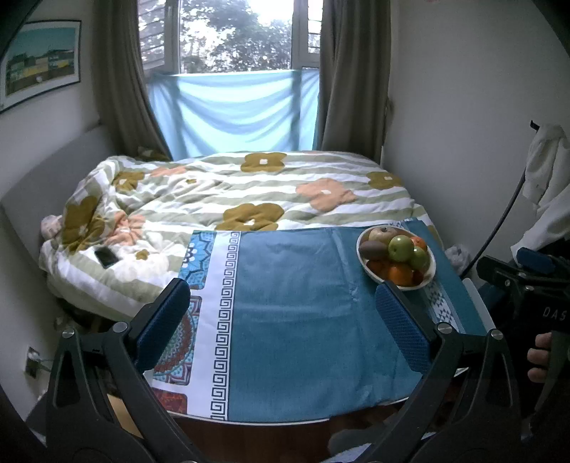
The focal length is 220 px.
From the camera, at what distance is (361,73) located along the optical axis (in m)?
1.239

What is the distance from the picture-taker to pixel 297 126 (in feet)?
5.339

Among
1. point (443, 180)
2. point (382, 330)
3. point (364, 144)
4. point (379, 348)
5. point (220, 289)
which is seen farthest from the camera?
point (364, 144)

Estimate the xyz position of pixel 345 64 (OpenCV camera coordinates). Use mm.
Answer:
(416, -1039, 1174)

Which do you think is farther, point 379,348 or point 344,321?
point 344,321

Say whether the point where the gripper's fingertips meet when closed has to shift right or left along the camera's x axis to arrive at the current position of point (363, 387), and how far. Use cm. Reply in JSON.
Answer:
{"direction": "right", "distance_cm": 12.4}

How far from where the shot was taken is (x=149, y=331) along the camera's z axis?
0.066m

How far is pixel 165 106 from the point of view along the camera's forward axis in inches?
53.40

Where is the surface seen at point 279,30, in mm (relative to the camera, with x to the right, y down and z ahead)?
(-27, -1386, 1178)

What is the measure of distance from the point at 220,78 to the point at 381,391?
180.3 cm

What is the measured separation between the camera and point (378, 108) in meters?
1.367

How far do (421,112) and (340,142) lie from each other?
68.0 centimetres

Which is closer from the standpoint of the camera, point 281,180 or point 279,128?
point 281,180

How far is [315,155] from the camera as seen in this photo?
135.9 centimetres

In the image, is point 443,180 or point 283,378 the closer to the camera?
point 283,378

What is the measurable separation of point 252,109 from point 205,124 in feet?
1.243

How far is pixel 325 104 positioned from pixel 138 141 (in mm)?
1501

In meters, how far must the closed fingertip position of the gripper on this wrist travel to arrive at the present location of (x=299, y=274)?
0.325

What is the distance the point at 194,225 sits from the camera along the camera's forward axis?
87.7 cm

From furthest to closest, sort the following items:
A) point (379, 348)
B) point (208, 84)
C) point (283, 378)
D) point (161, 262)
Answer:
point (208, 84) > point (161, 262) > point (379, 348) > point (283, 378)

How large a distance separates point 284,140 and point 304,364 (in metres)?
1.626

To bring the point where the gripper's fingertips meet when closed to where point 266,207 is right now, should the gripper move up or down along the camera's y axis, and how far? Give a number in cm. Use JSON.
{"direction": "up", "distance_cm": 8.0}

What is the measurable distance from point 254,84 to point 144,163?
3.209ft

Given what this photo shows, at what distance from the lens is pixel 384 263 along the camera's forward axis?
16.14 inches

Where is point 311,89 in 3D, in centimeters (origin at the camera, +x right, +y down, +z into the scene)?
(21.1, -98.0, 145.6)

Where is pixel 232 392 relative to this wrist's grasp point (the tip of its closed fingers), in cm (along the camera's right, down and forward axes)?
(-7.7, 22.7, 11.5)

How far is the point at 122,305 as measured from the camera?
1.802ft
